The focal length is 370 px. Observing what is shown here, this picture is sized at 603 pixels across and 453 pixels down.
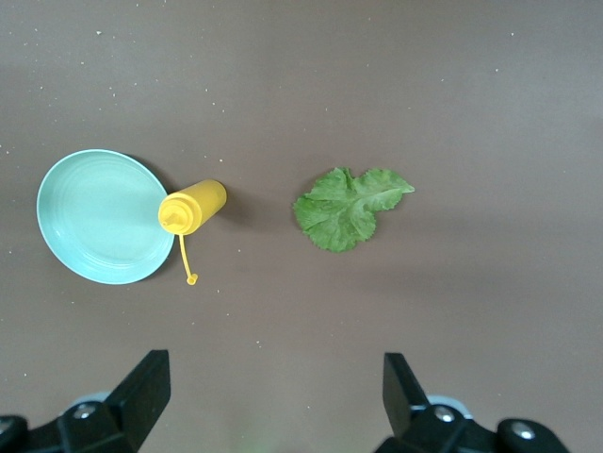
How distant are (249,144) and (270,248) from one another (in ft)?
0.510

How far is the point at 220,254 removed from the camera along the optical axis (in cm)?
55.6

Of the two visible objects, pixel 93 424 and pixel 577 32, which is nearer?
pixel 93 424

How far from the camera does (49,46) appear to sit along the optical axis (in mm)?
483

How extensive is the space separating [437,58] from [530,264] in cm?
33.6

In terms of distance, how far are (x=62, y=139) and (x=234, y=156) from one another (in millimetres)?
246

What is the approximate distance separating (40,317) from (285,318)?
0.399m

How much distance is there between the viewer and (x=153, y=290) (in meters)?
0.573

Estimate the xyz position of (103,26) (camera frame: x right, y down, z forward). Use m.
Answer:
(-0.265, -0.265, 0.476)

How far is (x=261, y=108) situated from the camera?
0.500 meters

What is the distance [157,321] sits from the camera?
58.7cm

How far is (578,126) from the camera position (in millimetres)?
500

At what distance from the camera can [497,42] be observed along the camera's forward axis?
0.475 m

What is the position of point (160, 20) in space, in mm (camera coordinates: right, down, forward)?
(-188, -272, 473)

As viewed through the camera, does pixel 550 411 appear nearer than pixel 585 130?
No

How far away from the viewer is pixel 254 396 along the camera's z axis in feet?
2.036
